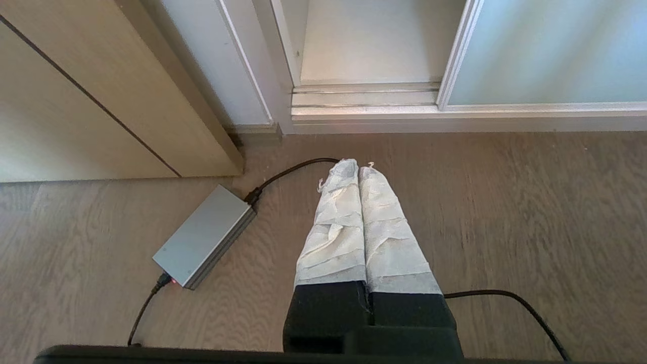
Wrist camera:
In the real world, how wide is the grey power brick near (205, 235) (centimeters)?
Approximately 10.8 centimeters.
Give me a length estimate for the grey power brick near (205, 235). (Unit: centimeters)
Approximately 20.7 centimeters.
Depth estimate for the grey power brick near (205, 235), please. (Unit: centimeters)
Approximately 69.0 centimeters.
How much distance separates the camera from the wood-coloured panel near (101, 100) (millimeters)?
Approximately 529 millimeters.
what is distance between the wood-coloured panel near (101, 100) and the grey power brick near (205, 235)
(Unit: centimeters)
Approximately 31.1 centimeters.
